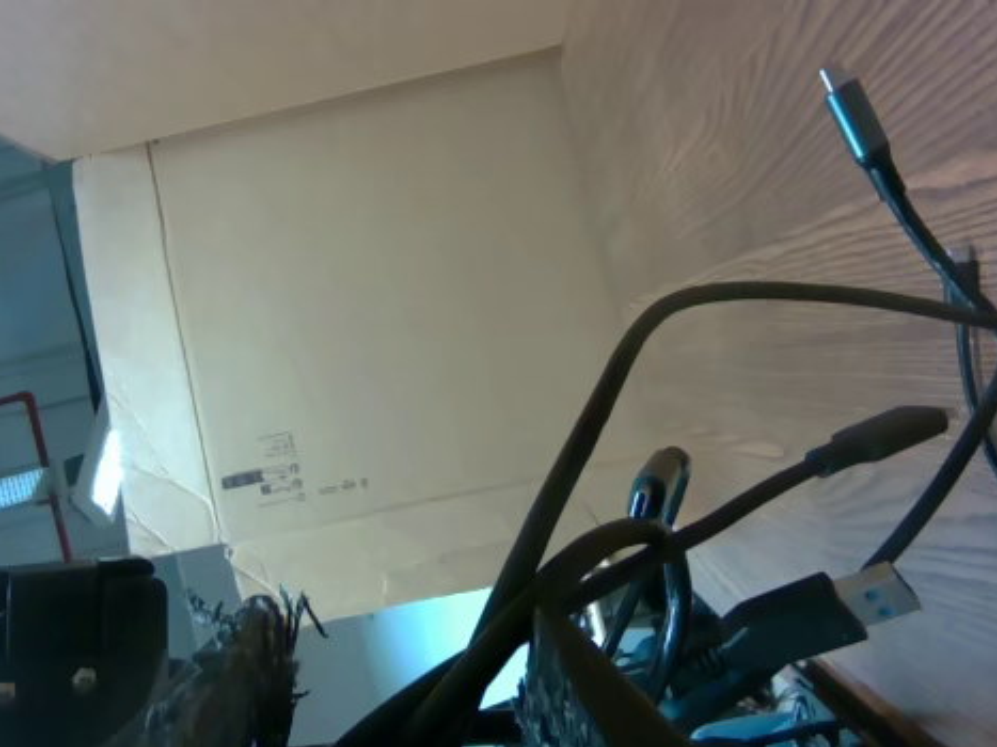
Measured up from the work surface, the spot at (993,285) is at 0 inches.
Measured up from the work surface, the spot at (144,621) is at 14 inches.
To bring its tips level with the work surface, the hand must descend 10 inches.
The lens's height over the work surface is 9 inches.
